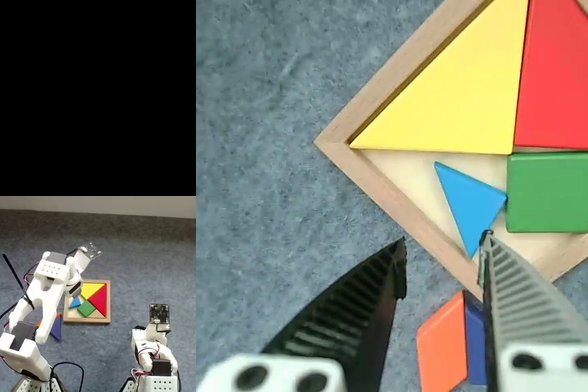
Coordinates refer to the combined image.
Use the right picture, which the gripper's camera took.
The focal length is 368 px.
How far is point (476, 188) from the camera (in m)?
0.159
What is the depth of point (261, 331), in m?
0.205
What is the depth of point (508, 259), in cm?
11.0
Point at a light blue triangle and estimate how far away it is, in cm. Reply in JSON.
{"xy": [469, 200], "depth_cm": 16.1}
